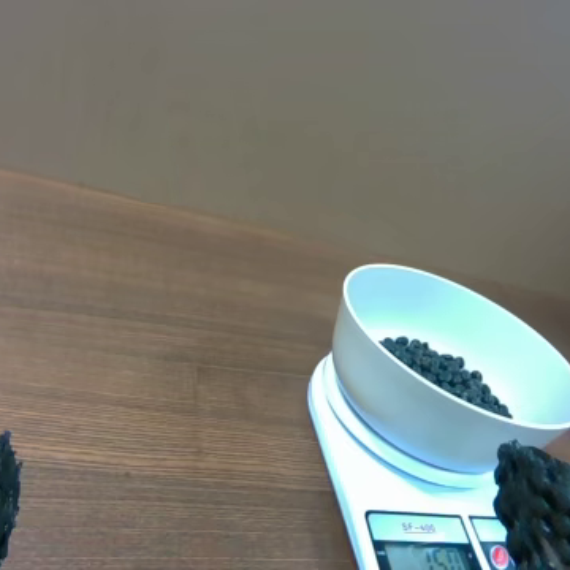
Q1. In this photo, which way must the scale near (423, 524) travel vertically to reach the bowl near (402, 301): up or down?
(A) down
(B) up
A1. (B) up

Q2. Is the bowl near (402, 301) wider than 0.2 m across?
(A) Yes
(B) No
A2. (B) No

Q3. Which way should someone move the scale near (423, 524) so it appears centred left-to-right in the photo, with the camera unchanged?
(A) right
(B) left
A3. (B) left

